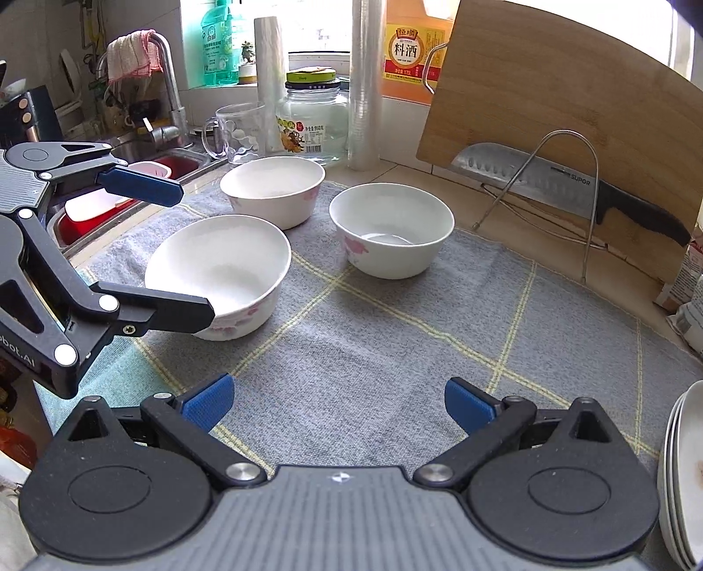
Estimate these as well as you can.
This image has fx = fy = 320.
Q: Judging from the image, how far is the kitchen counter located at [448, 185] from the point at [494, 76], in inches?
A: 7.2 inches
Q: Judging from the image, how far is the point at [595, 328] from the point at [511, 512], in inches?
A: 11.8 inches
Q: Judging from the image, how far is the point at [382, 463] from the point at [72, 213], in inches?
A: 23.1 inches
